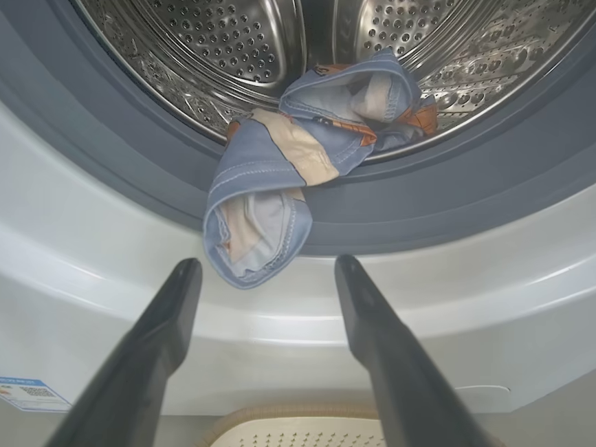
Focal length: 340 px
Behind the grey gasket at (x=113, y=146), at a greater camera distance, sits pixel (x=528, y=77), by 2 inches.
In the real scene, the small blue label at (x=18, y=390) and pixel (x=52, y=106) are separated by 13 inches, point to point.
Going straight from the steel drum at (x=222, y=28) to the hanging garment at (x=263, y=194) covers 14 inches.
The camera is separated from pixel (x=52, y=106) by 5 inches.
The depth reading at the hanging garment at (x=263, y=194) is 7 inches.
